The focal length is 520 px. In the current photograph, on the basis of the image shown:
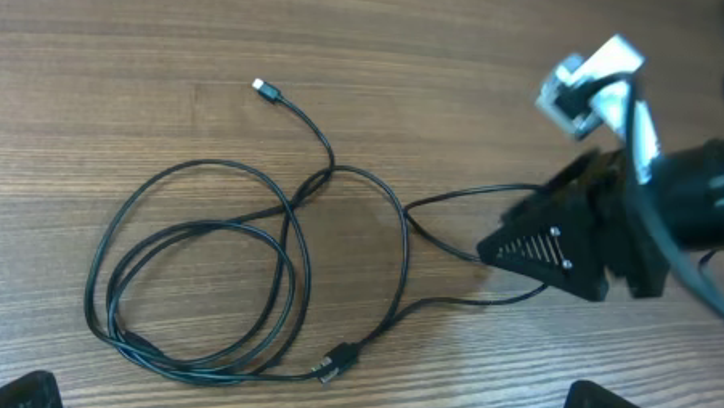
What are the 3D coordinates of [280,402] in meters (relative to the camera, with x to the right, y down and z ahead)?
(-0.049, 0.117, 0.301)

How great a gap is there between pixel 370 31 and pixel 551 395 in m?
0.340

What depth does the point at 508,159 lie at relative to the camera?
47.1cm

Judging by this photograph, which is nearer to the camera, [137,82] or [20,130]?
[20,130]

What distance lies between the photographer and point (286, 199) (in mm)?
366

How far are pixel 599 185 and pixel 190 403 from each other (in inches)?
9.96

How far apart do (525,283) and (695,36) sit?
504 mm

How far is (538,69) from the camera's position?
0.550 metres

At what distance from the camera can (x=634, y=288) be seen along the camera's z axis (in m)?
0.285

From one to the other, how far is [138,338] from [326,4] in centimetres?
34.1

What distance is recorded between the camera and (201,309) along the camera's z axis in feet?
1.016

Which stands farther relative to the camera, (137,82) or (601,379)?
(601,379)

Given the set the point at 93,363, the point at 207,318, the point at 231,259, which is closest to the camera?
the point at 93,363

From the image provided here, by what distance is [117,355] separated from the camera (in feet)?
0.919

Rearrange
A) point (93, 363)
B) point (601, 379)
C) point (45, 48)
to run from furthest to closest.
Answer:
point (601, 379), point (45, 48), point (93, 363)

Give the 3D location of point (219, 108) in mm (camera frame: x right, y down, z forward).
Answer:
(-108, -72, 385)

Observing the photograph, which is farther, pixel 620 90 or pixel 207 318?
pixel 207 318

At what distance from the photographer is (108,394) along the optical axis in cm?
26.9

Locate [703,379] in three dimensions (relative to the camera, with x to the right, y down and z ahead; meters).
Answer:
(0.271, 0.140, 0.431)

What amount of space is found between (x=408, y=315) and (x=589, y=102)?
0.174 metres

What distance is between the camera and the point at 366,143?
42.1cm

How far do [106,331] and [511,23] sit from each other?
49.6 cm

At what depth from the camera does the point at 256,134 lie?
386 millimetres
